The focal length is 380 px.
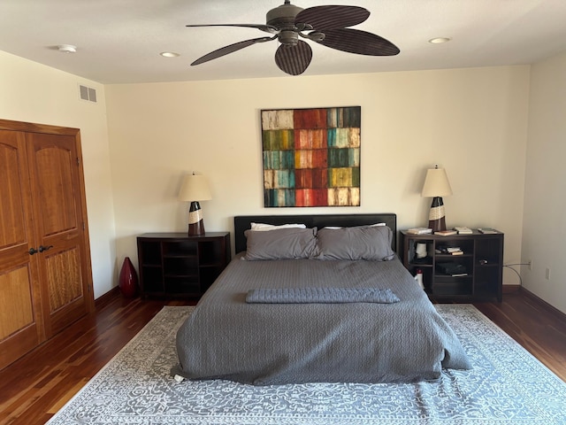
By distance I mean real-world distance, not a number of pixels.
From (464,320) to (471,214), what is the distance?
1.30 metres

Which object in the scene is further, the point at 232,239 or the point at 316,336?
the point at 232,239

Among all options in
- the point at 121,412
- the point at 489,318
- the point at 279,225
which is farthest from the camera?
the point at 279,225

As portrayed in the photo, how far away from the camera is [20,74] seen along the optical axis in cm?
328

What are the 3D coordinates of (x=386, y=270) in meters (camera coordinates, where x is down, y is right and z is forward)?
(0.52, 0.92, 3.44)

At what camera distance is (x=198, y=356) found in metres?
2.65

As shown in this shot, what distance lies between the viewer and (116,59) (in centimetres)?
346

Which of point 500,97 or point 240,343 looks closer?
point 240,343

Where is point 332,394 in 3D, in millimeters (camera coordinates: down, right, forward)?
(1191, 327, 2521)

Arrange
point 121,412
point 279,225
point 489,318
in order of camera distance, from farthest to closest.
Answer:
1. point 279,225
2. point 489,318
3. point 121,412

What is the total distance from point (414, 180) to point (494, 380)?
7.57 ft

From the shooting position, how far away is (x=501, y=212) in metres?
4.31

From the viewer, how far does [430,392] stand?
2.50m

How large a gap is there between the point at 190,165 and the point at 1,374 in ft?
8.65

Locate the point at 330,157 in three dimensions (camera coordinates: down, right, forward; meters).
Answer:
(-0.63, 0.54, 4.40)

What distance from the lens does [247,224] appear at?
4.50m

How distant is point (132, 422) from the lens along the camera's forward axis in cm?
230

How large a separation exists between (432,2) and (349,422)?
2576 millimetres

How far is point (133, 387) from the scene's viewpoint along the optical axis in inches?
105

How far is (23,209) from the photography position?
3.21 metres

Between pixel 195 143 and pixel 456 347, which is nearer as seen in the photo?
pixel 456 347

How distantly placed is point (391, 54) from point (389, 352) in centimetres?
188

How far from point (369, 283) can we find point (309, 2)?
208 cm
